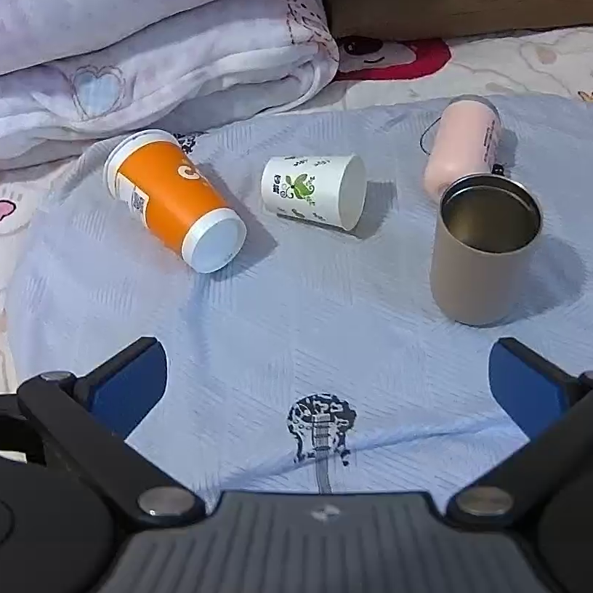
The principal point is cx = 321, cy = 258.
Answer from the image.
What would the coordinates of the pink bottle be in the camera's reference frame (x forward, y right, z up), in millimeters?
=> (491, 135, 84)
